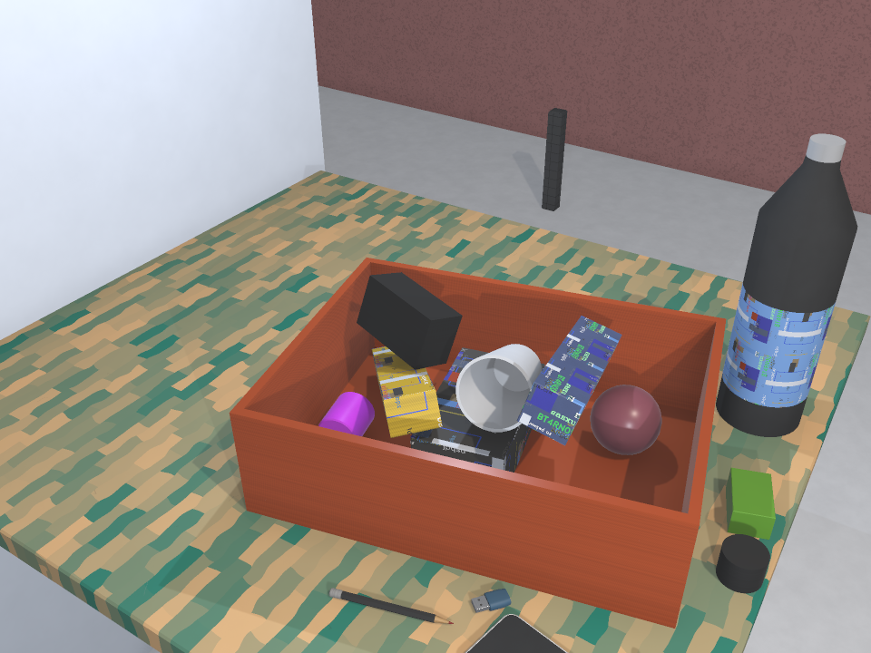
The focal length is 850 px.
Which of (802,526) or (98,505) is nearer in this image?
(98,505)

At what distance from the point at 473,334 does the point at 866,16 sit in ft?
7.72

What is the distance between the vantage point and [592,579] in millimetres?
697

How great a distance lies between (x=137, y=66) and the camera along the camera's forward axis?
1.11 meters

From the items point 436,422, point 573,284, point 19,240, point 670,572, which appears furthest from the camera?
point 573,284

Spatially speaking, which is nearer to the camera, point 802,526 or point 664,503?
point 664,503

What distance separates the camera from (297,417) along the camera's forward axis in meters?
0.86

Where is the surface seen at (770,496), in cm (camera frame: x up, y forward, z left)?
(-15.7, 78.1, -30.9)

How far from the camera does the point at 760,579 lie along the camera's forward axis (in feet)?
2.36

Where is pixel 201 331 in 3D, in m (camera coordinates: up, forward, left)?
(-0.006, 1.068, 0.294)

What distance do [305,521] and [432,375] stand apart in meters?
0.26

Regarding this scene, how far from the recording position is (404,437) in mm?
891

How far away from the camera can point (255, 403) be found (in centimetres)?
76.6

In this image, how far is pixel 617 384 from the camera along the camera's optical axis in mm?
941

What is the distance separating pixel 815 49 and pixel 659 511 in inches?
103.32

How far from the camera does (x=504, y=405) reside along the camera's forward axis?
82.6 centimetres

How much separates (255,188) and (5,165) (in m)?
0.43
